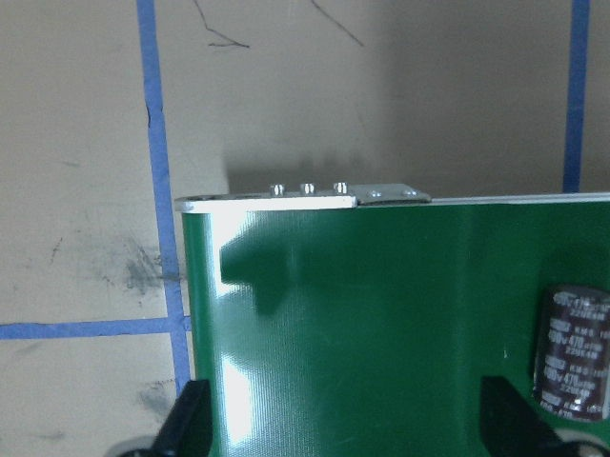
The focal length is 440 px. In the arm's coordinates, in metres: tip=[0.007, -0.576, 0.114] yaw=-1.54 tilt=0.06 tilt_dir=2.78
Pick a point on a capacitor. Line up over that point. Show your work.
Capacitor: pixel (573, 351)
Where the gripper would land: (335, 332)
Offset right in the picture: about 0.107 m
Offset up in the picture: about -0.005 m
Picture right, in the arm's axes = (cos(yaw), sin(yaw)) = (cos(-1.54), sin(-1.54)) = (0.031, -1.000)
Picture up, in the arm's axes = (-sin(yaw), cos(yaw)) = (1.000, 0.031)
Move = offset right * picture right + offset up * picture up = 0.107 * (0.031, -1.000) + (-0.005) * (1.000, 0.031) = (-0.002, -0.107) m
Target = tip + move = (0.007, -0.576) + (-0.002, -0.107) = (0.005, -0.683) m
Distance to move = sqrt((-0.002)^2 + (-0.107)^2) = 0.107 m
Lined up before the move (within 0.02 m)? 0.107 >= 0.02, so no
